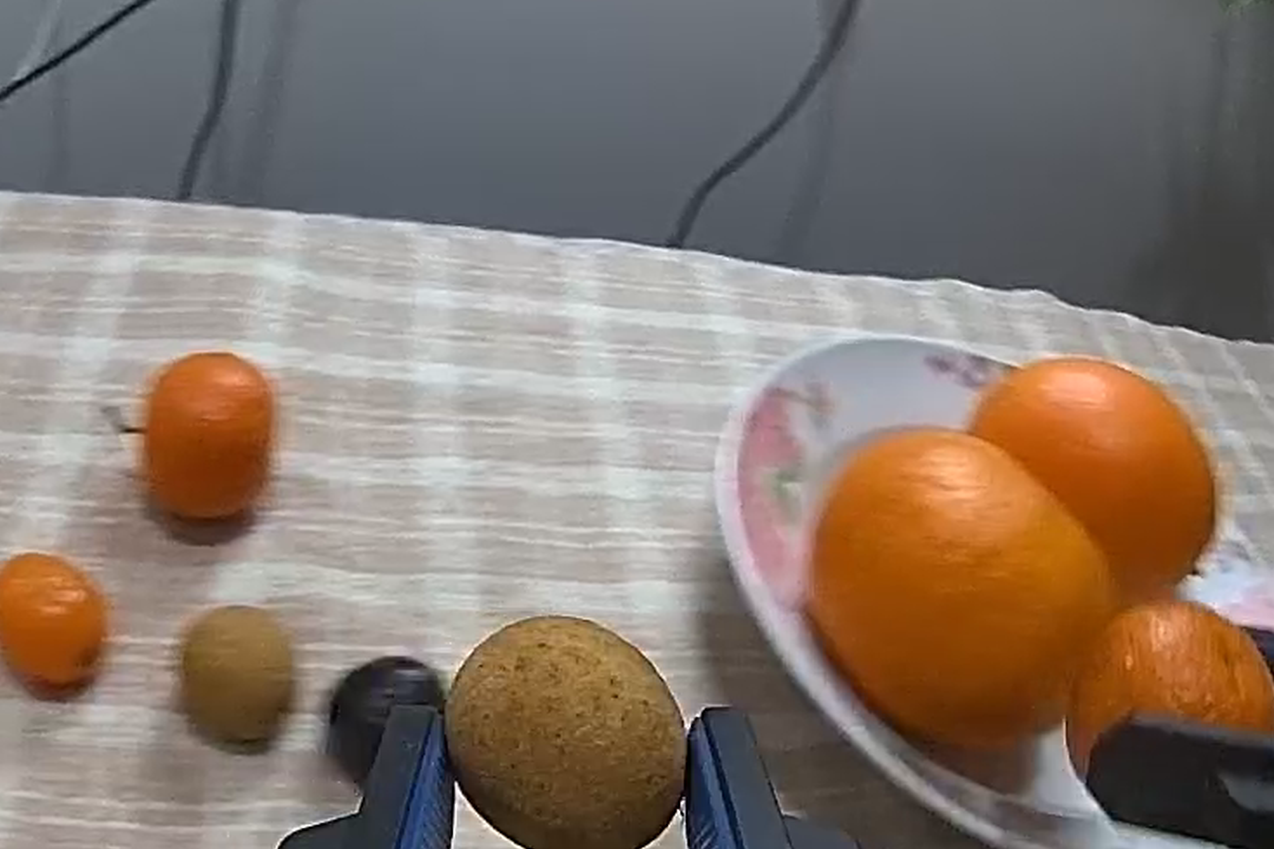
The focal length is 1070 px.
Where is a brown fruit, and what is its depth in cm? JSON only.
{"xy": [566, 740], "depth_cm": 10.8}
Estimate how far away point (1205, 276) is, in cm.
64.0
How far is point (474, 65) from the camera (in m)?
0.476
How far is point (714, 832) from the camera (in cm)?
9.9
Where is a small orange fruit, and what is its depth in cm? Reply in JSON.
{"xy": [960, 599], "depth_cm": 19.0}
